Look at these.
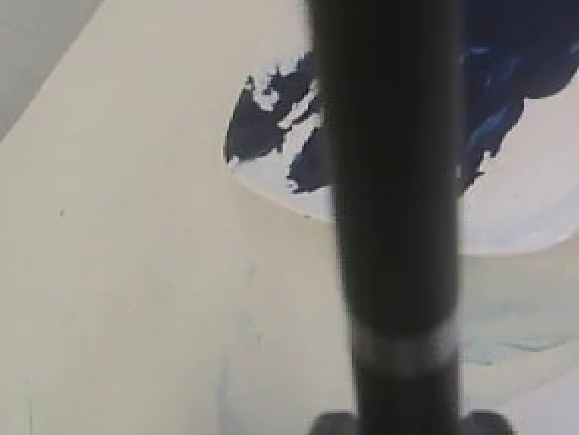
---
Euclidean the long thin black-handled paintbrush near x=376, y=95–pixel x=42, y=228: 63.8 centimeters
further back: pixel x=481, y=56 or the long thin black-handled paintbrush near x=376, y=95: pixel x=481, y=56
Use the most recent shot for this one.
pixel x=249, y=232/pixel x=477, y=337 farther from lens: pixel x=249, y=232
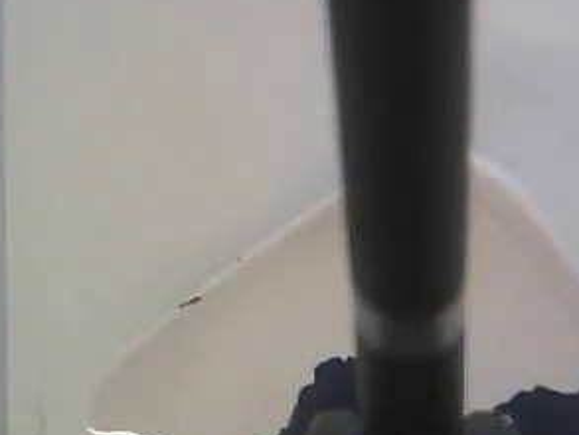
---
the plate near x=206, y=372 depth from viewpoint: 31.9 centimeters
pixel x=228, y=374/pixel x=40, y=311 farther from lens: pixel x=40, y=311
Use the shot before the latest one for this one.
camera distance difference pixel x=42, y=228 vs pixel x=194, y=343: 19.6 centimeters
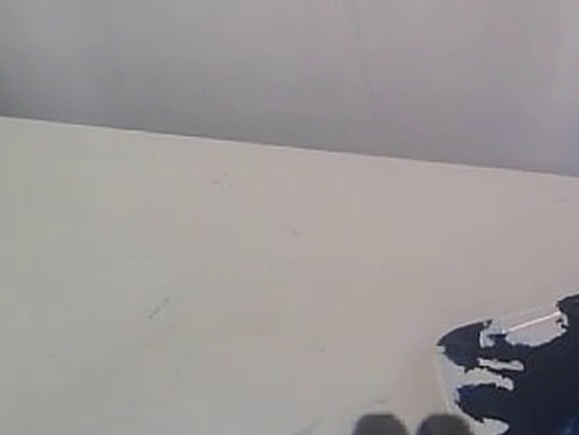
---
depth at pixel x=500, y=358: 62.7 centimeters
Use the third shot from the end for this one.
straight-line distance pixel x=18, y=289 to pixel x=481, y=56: 41.9 centimeters
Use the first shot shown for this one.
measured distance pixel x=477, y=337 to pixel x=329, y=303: 8.8 centimeters
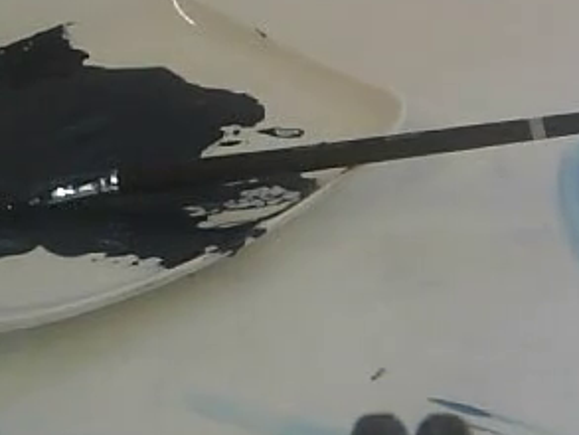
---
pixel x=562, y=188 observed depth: 43.1 centimeters
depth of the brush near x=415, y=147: 42.3 centimeters
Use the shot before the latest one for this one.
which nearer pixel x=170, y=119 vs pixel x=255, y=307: pixel x=255, y=307
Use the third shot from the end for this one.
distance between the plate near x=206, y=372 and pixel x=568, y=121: 16.0 centimeters
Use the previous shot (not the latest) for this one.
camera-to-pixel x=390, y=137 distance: 100.3 centimeters
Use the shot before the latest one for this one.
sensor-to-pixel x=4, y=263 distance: 87.5 centimeters
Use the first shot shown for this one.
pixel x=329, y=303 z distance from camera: 41.0 centimeters
